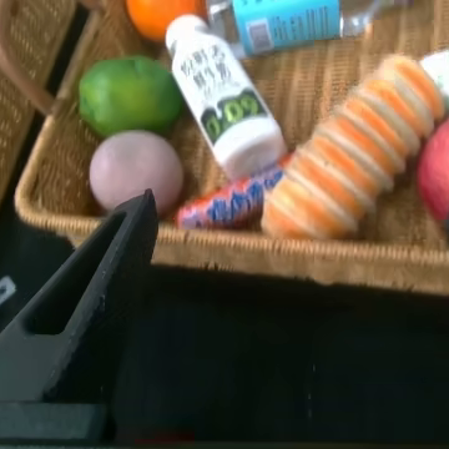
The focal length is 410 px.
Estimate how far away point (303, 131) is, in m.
0.341
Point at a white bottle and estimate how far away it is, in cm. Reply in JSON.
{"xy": [240, 126], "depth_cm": 27.8}
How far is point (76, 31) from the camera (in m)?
0.443
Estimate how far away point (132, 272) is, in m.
0.100
